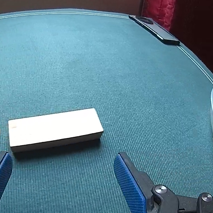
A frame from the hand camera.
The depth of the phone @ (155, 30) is 44.3 centimeters.
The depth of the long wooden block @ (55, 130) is 15.6 centimeters.
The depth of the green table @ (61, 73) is 23.2 centimeters.
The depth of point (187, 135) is 21.9 centimeters.
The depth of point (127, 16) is 49.3 centimeters.
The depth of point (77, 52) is 27.7 centimeters.
